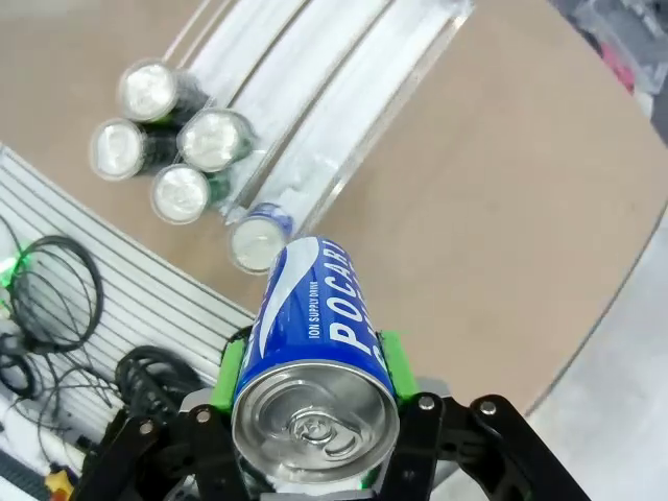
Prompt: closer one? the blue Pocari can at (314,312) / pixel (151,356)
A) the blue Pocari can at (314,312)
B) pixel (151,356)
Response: A) the blue Pocari can at (314,312)

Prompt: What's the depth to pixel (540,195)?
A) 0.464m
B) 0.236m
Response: A) 0.464m

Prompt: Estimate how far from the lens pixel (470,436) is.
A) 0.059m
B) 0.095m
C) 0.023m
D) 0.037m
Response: B) 0.095m

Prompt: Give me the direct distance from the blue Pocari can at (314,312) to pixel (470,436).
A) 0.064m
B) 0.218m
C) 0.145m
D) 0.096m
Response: A) 0.064m

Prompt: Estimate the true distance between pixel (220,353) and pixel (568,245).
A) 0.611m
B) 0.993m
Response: A) 0.611m

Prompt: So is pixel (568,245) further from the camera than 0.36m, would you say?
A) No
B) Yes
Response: B) Yes

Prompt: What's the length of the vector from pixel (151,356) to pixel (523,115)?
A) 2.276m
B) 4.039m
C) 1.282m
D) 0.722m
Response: D) 0.722m

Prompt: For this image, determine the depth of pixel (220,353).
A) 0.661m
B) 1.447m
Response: A) 0.661m

